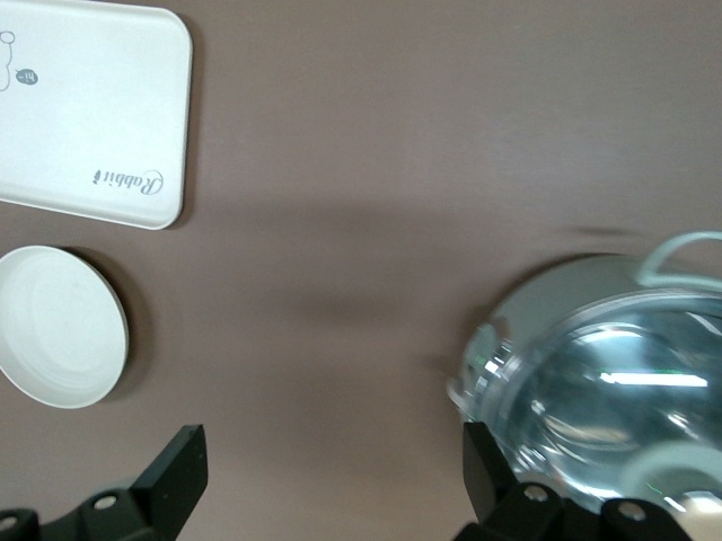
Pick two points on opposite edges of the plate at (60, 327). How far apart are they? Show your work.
Real size ≈ 19.8 cm
Opposite edges: (64, 251), (64, 408)
Size in the image = 408 − 251 = 157 px
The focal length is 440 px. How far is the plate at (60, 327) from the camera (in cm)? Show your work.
Depth = focal length × real size ÷ size in the image = 440 × 19.8 ÷ 157 = 55.5 cm
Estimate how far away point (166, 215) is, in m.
0.476
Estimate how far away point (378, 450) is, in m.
0.479
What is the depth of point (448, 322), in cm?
43.6
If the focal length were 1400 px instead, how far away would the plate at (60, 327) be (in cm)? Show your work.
Depth = focal length × real size ÷ size in the image = 1400 × 19.8 ÷ 157 = 176.6 cm
